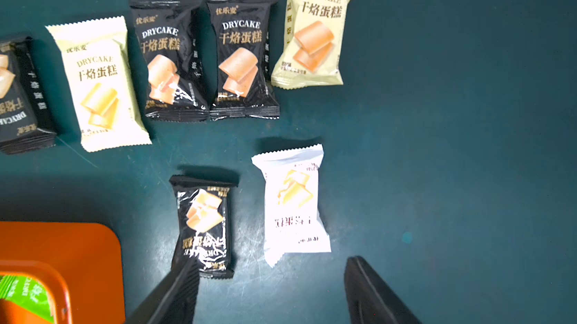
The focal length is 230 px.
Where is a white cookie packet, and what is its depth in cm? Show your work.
Position in the image: (295, 233)
Edges: (286, 150), (300, 252)
Size in pixels = sqrt((300 - 286)**2 + (252 - 150)**2) = 103 px
True size ~ 8.2 cm
Depth = focal length * true size / size in pixels = 230 * 8.2 / 103 = 18.3 cm
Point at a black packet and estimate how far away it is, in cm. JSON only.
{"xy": [240, 9], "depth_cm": 17.0}
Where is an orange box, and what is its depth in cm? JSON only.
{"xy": [69, 255], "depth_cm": 16.5}
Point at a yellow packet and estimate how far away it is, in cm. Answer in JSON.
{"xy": [90, 41], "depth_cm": 17.8}
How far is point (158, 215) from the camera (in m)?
0.205
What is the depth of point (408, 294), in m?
0.210
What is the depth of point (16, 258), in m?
0.149
